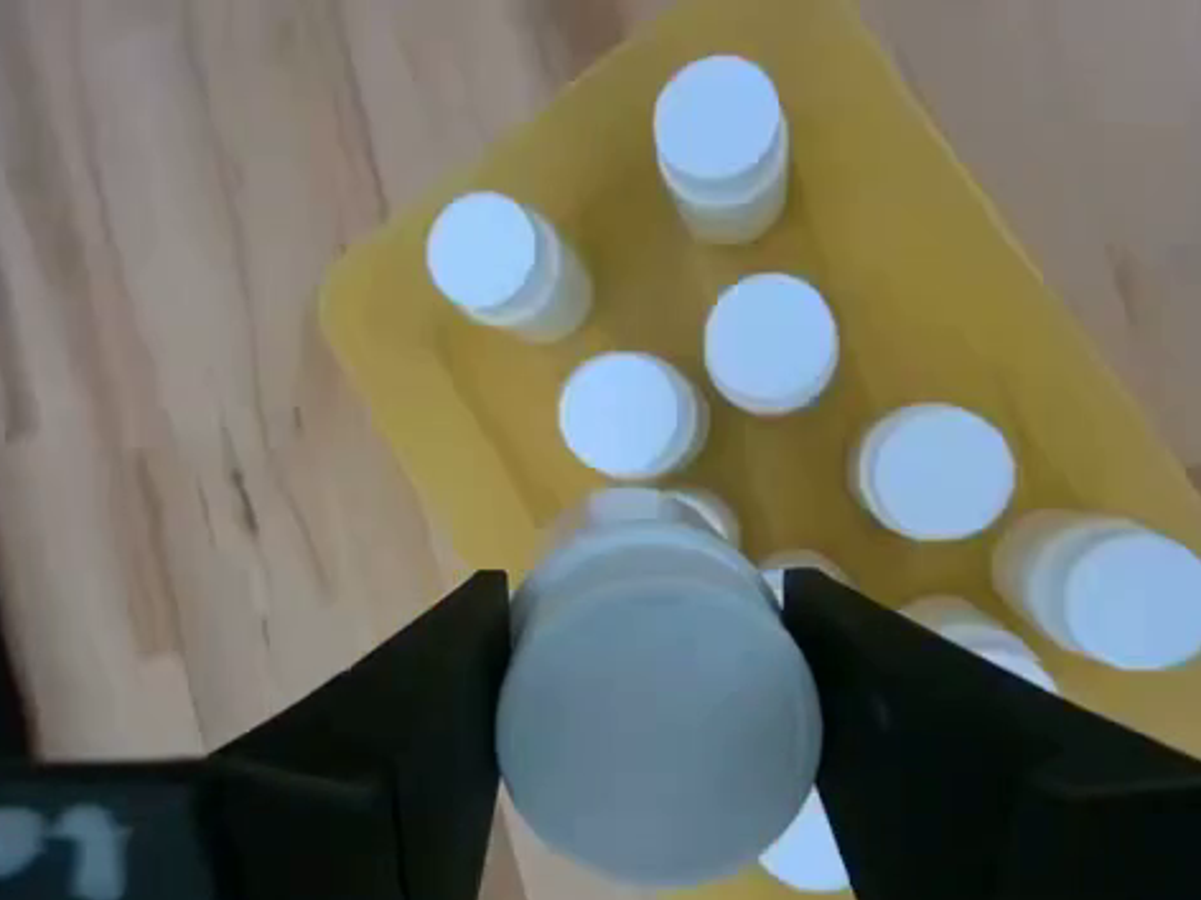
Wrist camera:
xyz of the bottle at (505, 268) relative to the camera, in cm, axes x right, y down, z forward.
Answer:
(-2.3, -6.1, 25.1)
